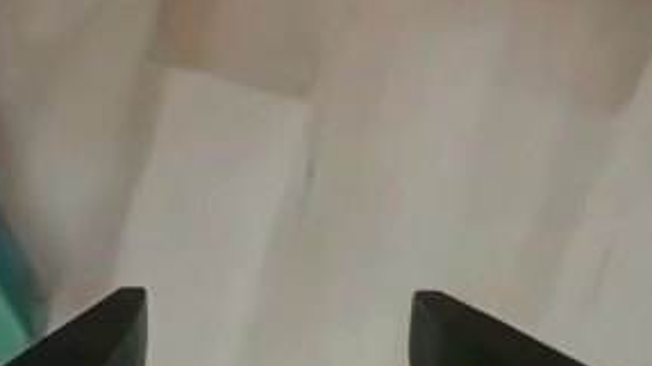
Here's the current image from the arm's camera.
is the point at [491, 185] nearer to camera compared to the point at [12, 258]
Yes or no? -> no
Estimate the distance between the camera and the point at [203, 76]. Measure in mm. Number only. -> 201
Tell me the distance between the camera and the point at [496, 153]. Measure in mm. Number only. -> 228
which is nearer, the point at [371, 308] or the point at [121, 71] -> point at [121, 71]
What's the distance from my viewpoint to the point at [616, 164]? Measure in mm. Number only. -> 238
What's the as-the-crow-flies distance from the point at [203, 76] to the point at [371, 308]? Measure in mm. Number only. -> 88
